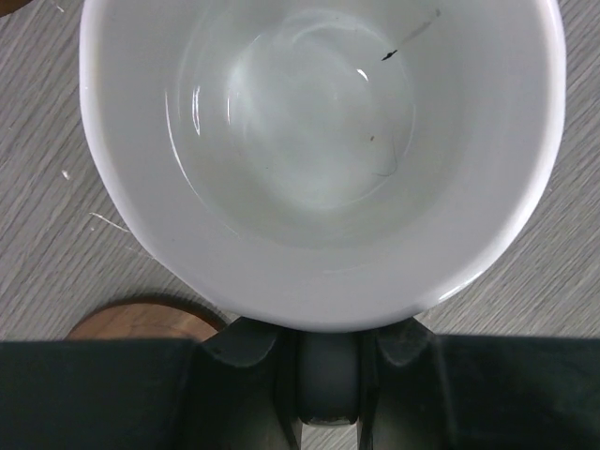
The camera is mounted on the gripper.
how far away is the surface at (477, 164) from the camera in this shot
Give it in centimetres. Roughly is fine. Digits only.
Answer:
9
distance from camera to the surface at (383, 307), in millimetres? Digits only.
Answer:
83
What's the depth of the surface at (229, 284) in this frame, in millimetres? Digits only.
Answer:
84
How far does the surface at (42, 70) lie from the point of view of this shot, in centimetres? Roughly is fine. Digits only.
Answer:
16
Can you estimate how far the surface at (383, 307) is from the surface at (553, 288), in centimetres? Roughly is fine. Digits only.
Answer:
15
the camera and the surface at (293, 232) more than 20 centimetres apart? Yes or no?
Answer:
no
